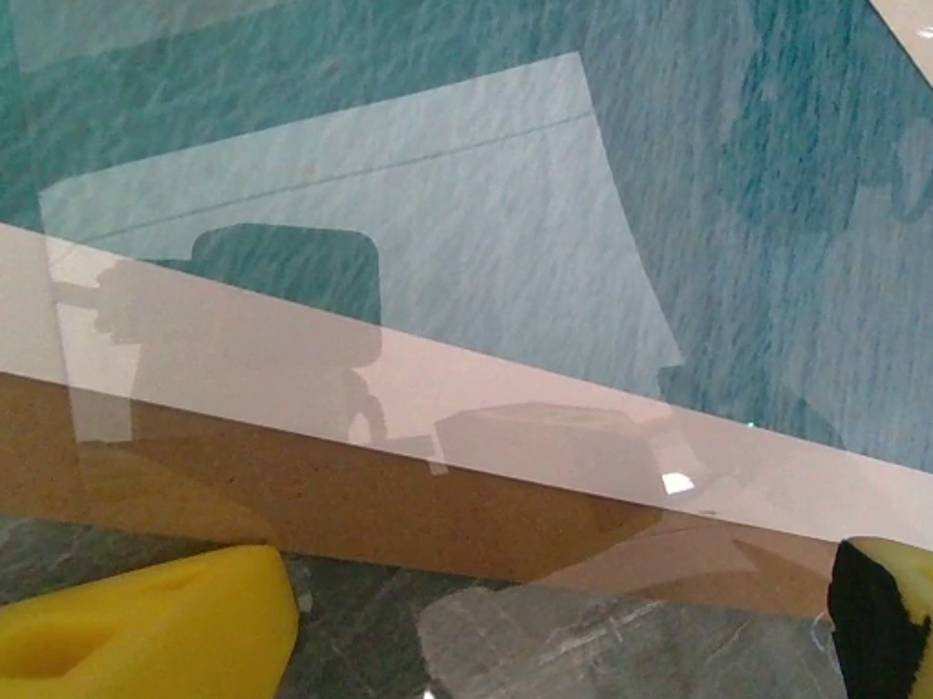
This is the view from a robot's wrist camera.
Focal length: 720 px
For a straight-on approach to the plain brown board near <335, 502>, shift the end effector 29 mm left and 9 mm up.
